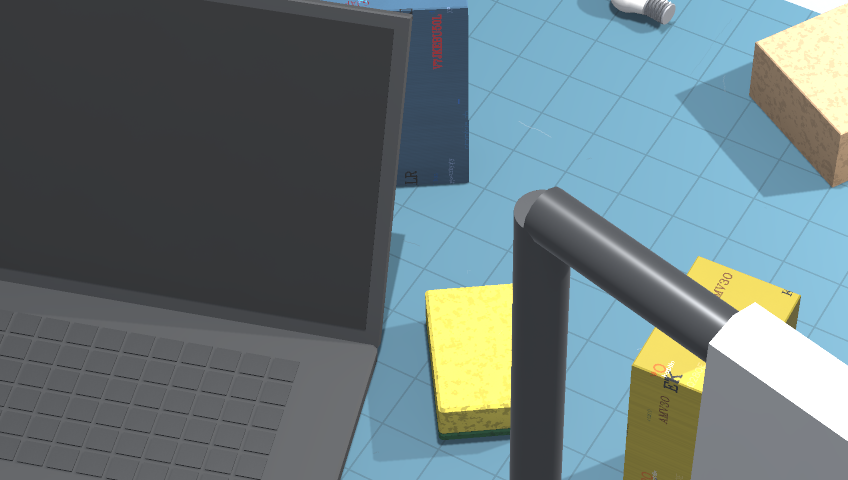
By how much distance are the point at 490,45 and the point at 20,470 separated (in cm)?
47.4

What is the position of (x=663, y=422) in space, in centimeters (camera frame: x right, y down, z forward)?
(13.3, 10.2, 139.1)

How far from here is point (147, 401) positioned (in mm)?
1552

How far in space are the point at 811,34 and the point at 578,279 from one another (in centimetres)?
24.1

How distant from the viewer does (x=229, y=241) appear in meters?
1.575

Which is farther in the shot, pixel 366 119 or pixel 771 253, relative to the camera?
pixel 771 253

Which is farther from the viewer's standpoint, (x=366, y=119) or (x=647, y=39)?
(x=647, y=39)

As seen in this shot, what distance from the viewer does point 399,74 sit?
1515 mm

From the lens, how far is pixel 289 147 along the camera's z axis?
1.545 m

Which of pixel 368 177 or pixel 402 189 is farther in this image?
pixel 402 189

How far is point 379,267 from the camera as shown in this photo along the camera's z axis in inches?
61.43

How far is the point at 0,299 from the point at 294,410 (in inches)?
8.40

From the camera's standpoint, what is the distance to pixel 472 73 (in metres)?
1.750

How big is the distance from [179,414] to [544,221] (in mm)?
560

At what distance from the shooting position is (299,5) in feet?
4.965

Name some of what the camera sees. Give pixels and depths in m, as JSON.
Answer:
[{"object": "sponge", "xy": [471, 359], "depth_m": 1.546}]

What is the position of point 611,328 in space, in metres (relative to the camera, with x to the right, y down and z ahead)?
(0.120, 0.057, 1.600)

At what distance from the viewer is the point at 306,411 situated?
154.6 cm
